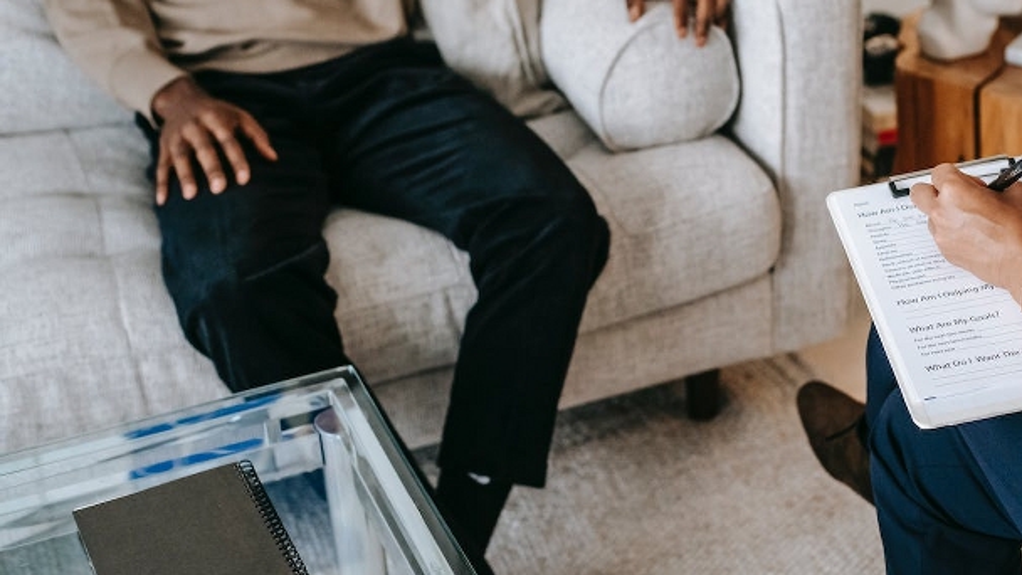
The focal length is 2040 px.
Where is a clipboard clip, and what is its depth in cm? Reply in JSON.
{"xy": [965, 167], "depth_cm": 190.4}
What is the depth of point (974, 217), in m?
1.764
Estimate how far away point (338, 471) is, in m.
1.923
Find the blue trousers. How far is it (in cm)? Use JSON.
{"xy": [407, 177], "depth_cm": 232.3}
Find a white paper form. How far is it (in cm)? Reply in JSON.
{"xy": [969, 313], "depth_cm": 177.0}
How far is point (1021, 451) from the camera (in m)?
1.726
